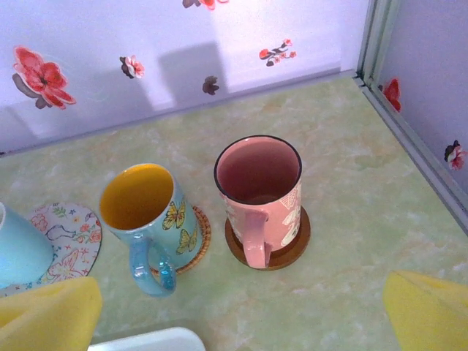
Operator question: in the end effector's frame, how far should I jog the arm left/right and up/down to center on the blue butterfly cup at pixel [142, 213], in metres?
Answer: 0.115 metres to the left, then 0.114 metres down
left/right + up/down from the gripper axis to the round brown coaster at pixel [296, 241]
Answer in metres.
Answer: 0.072 metres to the right, then 0.147 metres down
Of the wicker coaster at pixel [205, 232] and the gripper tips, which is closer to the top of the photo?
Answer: the wicker coaster at pixel [205, 232]
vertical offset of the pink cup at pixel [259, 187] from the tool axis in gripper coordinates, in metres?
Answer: 0.094 metres down
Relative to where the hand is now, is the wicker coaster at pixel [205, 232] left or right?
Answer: left
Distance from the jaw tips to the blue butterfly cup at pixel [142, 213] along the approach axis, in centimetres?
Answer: ~22.6 centimetres
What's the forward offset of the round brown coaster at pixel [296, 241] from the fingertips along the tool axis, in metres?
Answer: ~0.214 metres
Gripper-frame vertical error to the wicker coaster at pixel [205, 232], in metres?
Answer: 0.157 metres down
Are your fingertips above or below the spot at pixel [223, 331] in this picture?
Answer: above
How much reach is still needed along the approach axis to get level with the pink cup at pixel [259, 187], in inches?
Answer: ~10.1 inches
